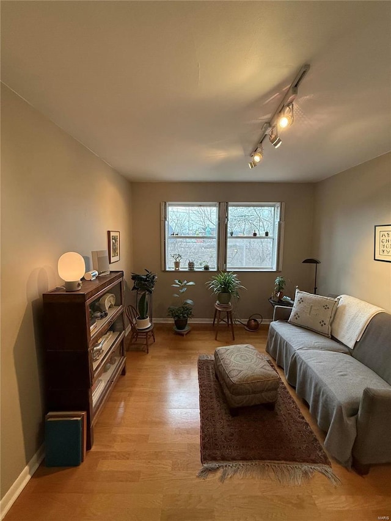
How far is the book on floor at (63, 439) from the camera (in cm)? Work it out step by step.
Edges: (63, 417), (63, 467)
True size ≈ 34.8 cm
Size in pixels = 467 − 417 = 50 px
Focal length ≈ 220 px
Distance from the camera = focal length × true size / size in pixels = 220 × 34.8 / 50 = 153.1 cm
